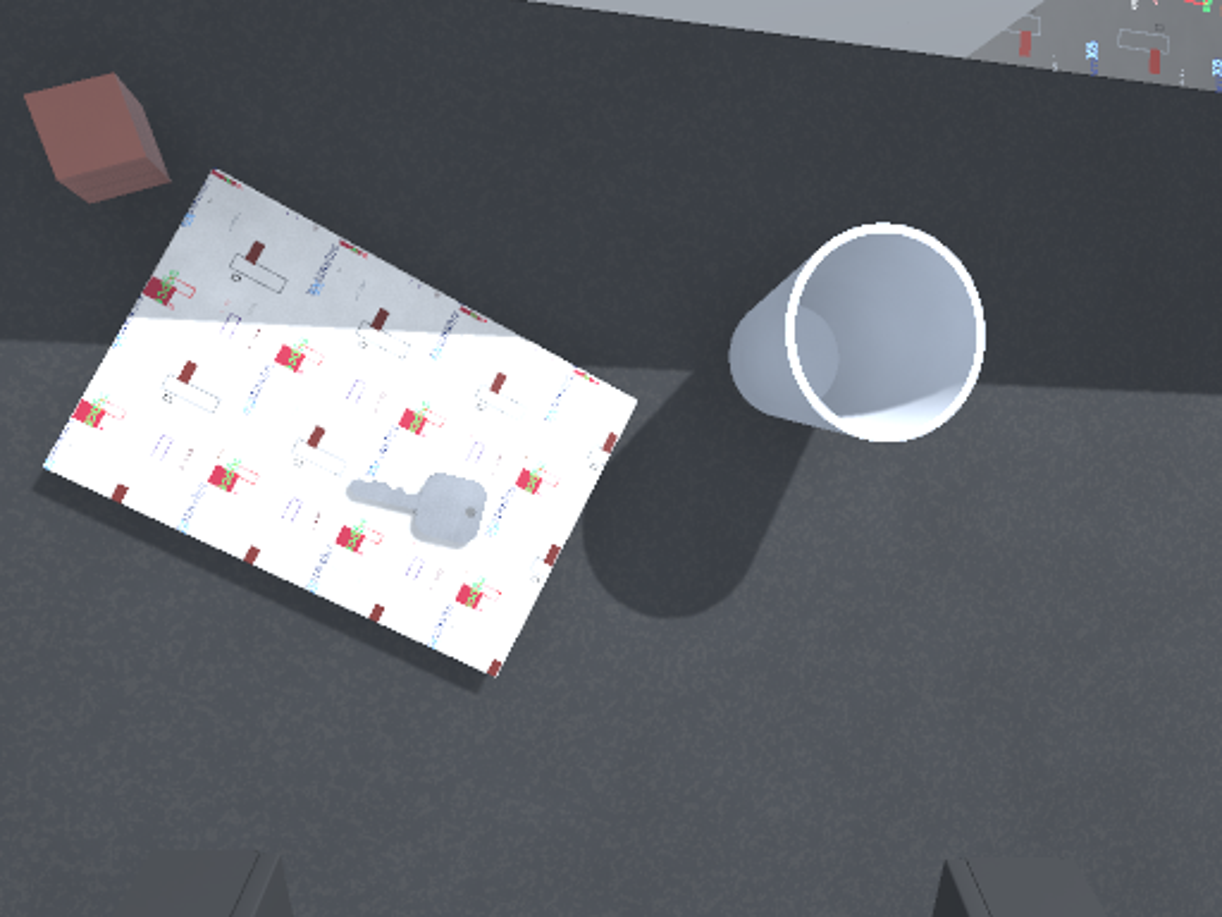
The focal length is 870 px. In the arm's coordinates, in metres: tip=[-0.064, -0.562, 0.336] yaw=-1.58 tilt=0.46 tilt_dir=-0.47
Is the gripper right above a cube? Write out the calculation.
Cube: pixel (96, 137)
Spot straight below the gripper: (482, 584)
Error right in the picture ≈ -0.129 m
Error up in the picture ≈ 0.157 m
Picture right, in the arm's axes = (cos(yaw), sin(yaw)) = (cos(-1.58), sin(-1.58)) = (-0.009, -1.000)
Picture up, in the arm's axes = (-sin(yaw), cos(yaw)) = (1.000, -0.009)
Move = error right × picture right + error up × picture up = -0.129 × (-0.009, -1.000) + 0.157 × (1.000, -0.009) = (0.158, 0.128) m
New position = tip + move = (-0.064, -0.562) + (0.158, 0.128) = (0.094, -0.434) m
Distance to move = √(0.158² + 0.128²) = 0.203 m
Lined up (within 0.02 m)? 0.203 ≥ 0.02, so no
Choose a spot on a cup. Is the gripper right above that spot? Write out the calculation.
Cup: pixel (865, 337)
Spot straight below the gripper: (482, 584)
Error right in the picture ≈ 0.154 m
Error up in the picture ≈ 0.098 m
Picture right, in the arm's axes = (cos(yaw), sin(yaw)) = (cos(-1.58), sin(-1.58)) = (-0.009, -1.000)
Picture up, in the arm's axes = (-sin(yaw), cos(yaw)) = (1.000, -0.009)
Move = error right × picture right + error up × picture up = 0.154 × (-0.009, -1.000) + 0.098 × (1.000, -0.009) = (0.097, -0.155) m
New position = tip + move = (-0.064, -0.562) + (0.097, -0.155) = (0.033, -0.717) m
Distance to move = √(0.097² + (-0.155)²) = 0.183 m
Lined up (within 0.02 m)? 0.183 ≥ 0.02, so no
